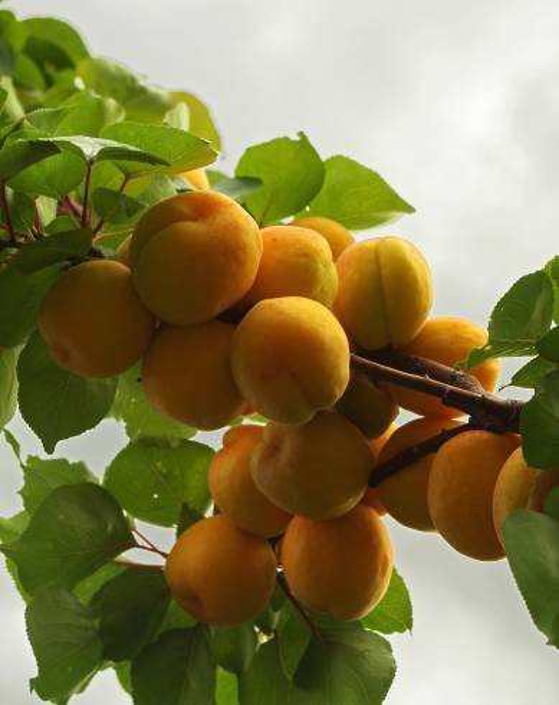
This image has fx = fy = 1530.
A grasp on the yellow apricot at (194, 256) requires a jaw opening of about 4.8 centimetres.
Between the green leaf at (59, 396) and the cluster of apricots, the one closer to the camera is the cluster of apricots.
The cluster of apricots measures 16.9 centimetres across.
